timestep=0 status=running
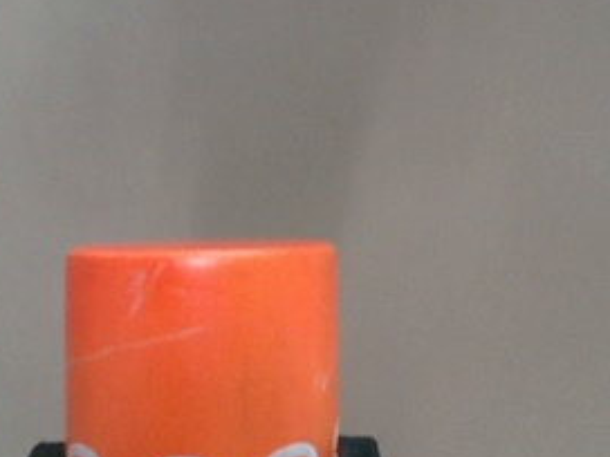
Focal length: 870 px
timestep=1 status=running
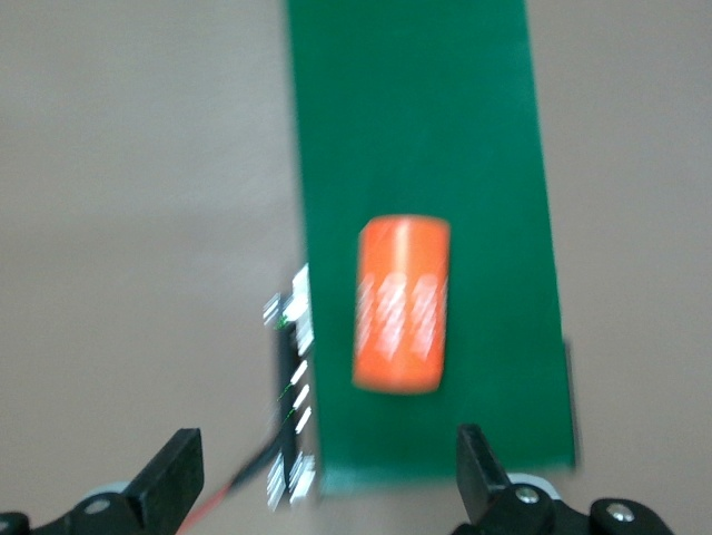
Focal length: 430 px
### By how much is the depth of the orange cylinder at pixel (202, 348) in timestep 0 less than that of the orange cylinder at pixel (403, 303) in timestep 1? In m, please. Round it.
0.11 m

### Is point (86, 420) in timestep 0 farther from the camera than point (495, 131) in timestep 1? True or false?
false

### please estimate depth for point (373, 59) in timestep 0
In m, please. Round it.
~0.28 m

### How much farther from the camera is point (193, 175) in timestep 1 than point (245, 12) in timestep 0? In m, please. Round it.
0.07 m

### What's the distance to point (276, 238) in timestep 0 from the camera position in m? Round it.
~0.27 m

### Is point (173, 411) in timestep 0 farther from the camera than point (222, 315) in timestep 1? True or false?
false

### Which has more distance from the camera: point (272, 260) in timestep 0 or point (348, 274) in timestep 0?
point (348, 274) in timestep 0

